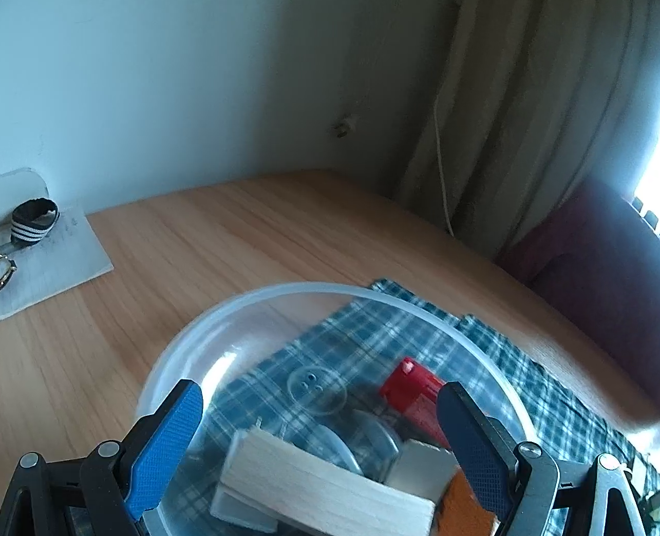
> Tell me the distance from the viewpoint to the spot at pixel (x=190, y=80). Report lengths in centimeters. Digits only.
30.1
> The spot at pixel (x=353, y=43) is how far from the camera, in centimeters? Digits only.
43.4
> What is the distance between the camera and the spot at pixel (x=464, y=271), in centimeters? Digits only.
40.0
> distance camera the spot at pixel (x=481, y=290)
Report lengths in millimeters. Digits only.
370
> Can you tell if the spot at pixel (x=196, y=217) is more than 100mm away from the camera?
Yes.
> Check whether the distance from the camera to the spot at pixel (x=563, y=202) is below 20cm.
No.
